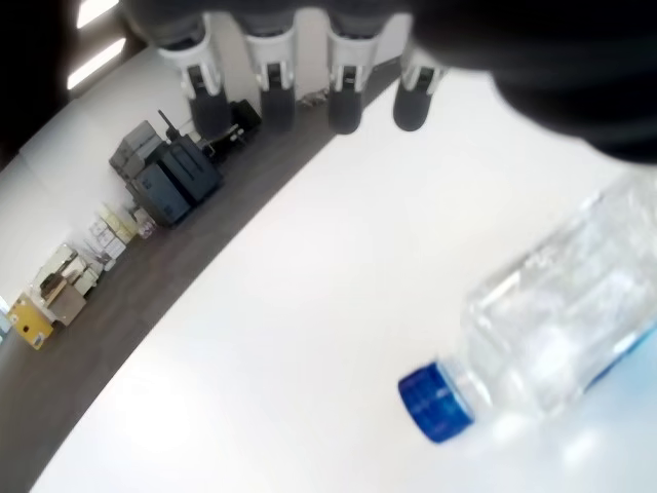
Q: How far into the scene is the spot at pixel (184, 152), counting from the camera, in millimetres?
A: Looks like 4920 millimetres.
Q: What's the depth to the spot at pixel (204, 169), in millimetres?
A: Somewhere near 5061 millimetres.
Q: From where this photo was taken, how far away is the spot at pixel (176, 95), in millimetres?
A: The depth is 6934 millimetres.
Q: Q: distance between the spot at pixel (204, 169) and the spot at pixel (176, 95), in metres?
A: ~2.84 metres
